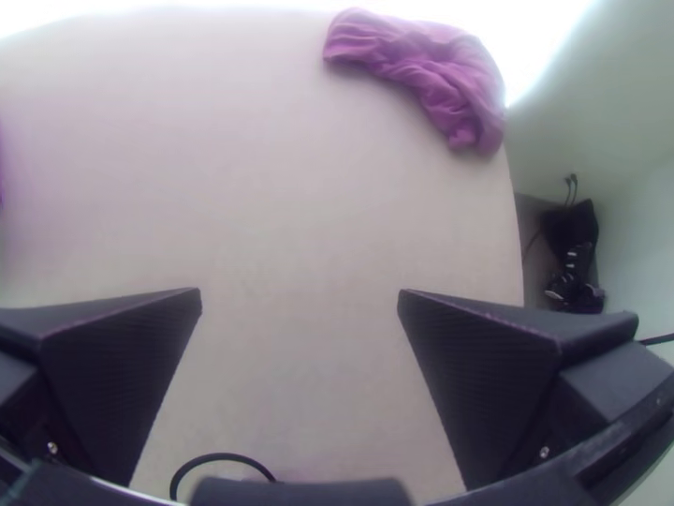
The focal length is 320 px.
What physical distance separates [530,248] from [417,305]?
157.2cm

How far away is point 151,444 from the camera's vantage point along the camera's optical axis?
22.9 cm

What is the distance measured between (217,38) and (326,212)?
311mm

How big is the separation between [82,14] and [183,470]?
0.78m

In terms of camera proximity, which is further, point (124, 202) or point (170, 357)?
point (124, 202)

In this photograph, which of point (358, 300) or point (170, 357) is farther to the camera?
point (358, 300)

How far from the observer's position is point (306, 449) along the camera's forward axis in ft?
0.84

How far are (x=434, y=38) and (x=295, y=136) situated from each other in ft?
0.81

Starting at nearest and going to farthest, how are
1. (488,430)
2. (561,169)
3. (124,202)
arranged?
(488,430) < (124,202) < (561,169)

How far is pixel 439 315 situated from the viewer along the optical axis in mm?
87

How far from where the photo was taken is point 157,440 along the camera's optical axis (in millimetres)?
232

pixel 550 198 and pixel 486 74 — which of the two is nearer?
pixel 486 74

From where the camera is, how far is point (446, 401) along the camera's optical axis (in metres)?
0.08

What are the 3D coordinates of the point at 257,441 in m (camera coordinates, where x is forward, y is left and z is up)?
(0.251, 0.066, -0.175)

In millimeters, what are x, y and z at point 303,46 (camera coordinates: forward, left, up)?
(379, 41, 285)

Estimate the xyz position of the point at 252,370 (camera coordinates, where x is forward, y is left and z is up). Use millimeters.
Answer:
(269, 73, -107)

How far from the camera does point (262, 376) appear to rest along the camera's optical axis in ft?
0.88

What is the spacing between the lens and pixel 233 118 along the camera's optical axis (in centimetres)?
33.1

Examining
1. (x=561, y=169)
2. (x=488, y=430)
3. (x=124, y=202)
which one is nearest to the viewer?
(x=488, y=430)

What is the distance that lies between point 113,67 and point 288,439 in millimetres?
525

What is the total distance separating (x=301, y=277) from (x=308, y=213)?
65 millimetres

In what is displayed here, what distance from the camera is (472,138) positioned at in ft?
1.15

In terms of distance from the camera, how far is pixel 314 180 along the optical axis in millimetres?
326
